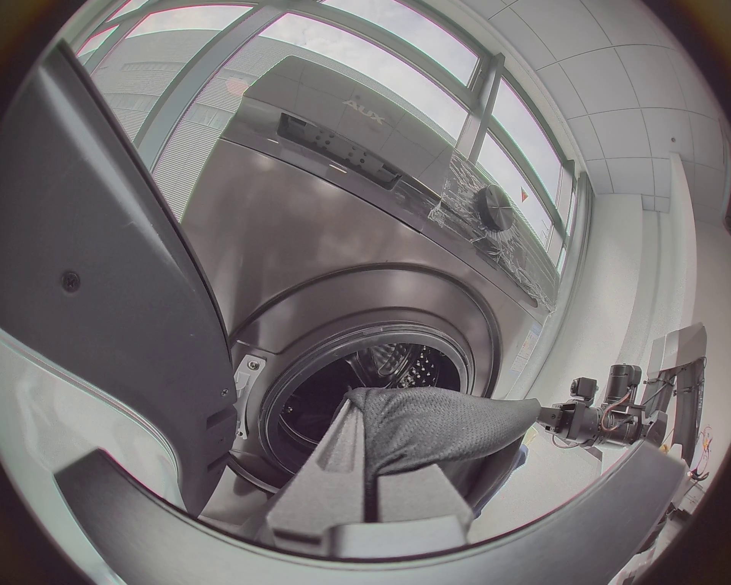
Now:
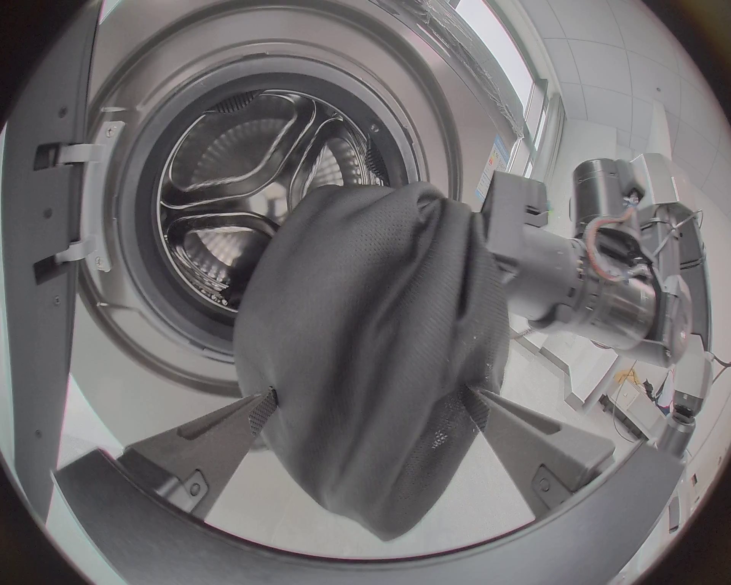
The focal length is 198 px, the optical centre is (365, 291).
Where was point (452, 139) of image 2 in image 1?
[496, 346]
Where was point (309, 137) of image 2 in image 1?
hidden
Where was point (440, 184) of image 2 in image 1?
[482, 376]
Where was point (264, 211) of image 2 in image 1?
hidden
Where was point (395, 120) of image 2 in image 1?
[458, 354]
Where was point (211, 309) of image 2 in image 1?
[304, 446]
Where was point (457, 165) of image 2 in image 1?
[497, 361]
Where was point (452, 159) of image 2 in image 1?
[493, 358]
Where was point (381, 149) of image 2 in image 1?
[443, 359]
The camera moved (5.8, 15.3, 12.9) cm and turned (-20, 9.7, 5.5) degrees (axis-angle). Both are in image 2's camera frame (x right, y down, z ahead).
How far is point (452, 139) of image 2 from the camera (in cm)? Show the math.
Match in image 1: (496, 346)
Lens distortion: too large to triangulate
Depth: about 19.5 cm
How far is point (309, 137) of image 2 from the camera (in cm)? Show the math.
Match in image 1: hidden, so can't triangulate
Depth: about 35.5 cm
